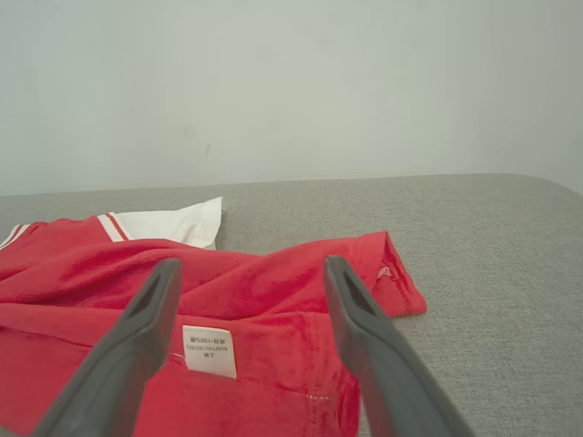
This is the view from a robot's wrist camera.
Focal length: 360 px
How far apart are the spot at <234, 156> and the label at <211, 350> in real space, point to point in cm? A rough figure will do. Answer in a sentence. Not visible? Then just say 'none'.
They're about 49 centimetres apart.

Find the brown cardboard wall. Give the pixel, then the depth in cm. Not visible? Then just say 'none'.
none

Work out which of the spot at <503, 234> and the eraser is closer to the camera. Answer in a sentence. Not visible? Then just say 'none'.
none

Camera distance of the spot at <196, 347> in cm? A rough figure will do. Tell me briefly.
17 centimetres or so.

